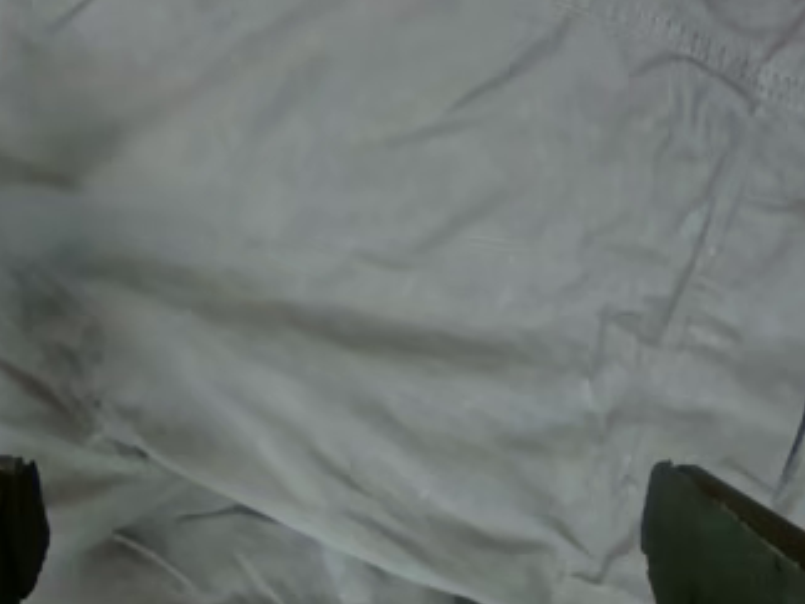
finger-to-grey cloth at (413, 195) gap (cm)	27
